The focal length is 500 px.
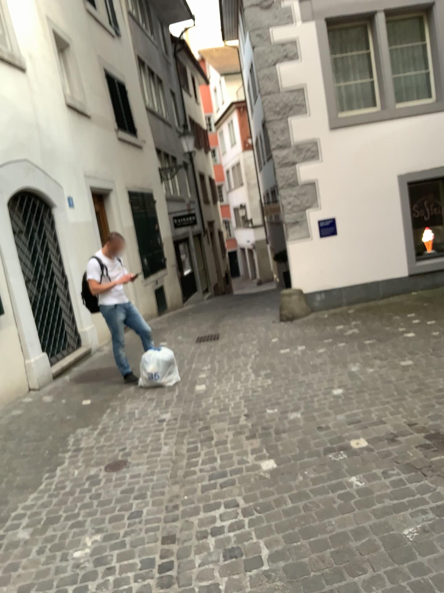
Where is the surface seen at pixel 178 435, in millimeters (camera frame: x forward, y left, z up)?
(3877, 347, -1090)

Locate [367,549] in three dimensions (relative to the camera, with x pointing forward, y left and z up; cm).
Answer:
(218, -63, -111)

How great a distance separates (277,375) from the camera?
486 cm

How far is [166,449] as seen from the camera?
365 centimetres

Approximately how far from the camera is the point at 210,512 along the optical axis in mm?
2736

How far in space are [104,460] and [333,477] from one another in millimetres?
1707

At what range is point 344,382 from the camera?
4262 mm

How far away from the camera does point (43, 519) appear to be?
9.73ft

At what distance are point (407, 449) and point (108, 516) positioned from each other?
1.77m

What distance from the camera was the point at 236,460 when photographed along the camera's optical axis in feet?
10.7

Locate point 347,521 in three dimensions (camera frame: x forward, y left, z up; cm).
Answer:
(239, -59, -108)

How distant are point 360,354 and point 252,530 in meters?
2.80

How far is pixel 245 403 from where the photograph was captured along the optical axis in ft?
14.1

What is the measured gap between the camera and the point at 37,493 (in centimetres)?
329

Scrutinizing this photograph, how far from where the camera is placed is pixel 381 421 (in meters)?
3.34
